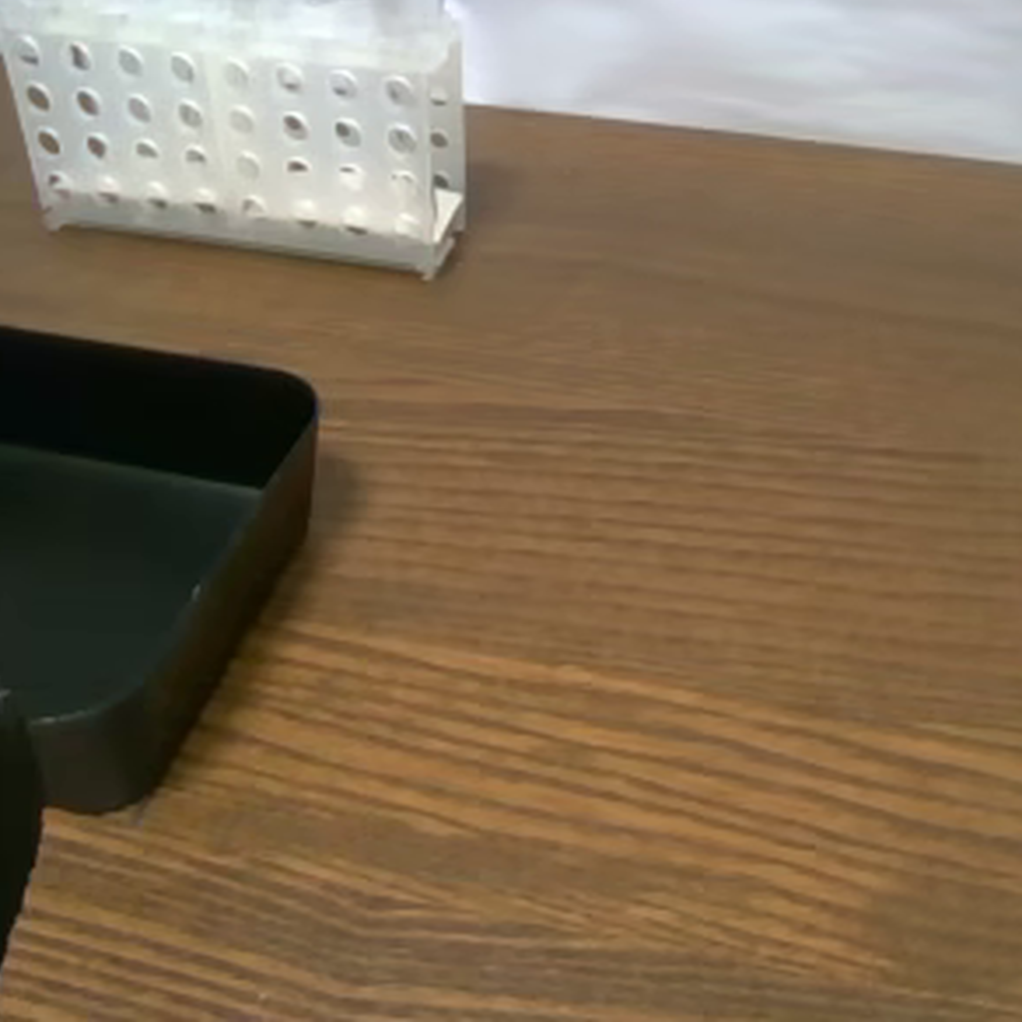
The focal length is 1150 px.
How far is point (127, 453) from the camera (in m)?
0.36
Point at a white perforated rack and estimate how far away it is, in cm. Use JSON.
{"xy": [236, 113], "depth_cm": 43.6}
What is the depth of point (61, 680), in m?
0.30
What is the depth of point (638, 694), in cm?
30.1
